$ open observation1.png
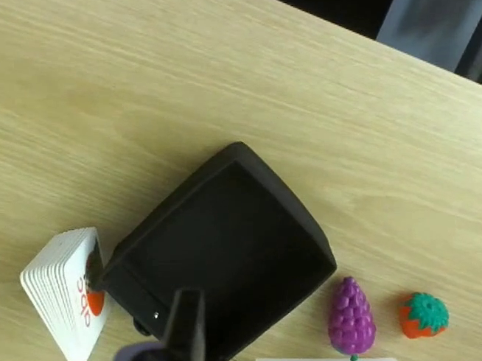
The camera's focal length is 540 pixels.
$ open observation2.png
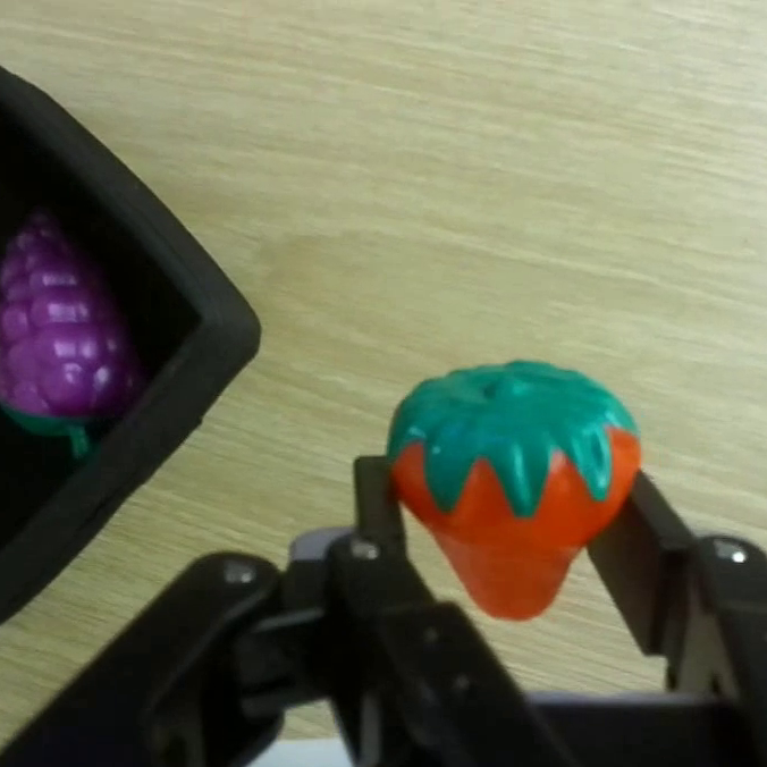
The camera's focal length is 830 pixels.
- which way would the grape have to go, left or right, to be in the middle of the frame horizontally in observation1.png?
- left
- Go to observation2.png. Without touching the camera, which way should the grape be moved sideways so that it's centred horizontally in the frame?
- right
